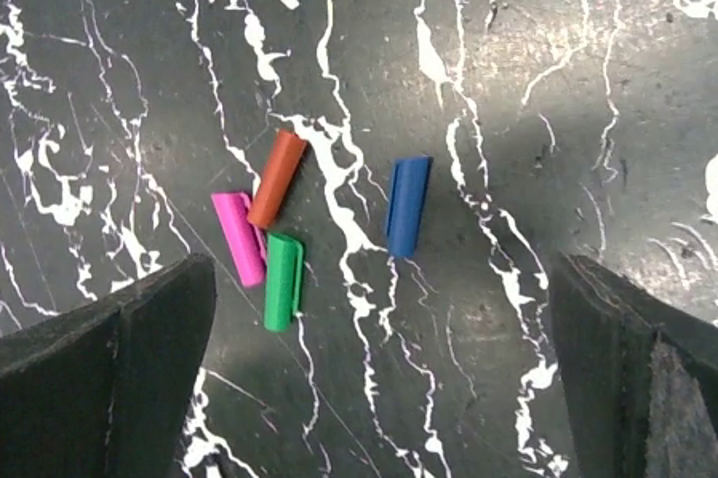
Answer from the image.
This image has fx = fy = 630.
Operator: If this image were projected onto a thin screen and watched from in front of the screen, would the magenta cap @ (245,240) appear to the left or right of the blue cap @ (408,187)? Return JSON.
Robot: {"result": "left"}
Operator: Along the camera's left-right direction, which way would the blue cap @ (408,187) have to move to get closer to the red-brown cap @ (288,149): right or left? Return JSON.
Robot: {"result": "left"}
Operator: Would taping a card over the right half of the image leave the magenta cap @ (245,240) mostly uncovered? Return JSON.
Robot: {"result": "yes"}
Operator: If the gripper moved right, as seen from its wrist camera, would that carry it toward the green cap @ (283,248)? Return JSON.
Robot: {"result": "no"}
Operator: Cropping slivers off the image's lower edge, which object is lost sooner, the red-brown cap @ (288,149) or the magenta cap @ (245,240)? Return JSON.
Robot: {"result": "the magenta cap"}
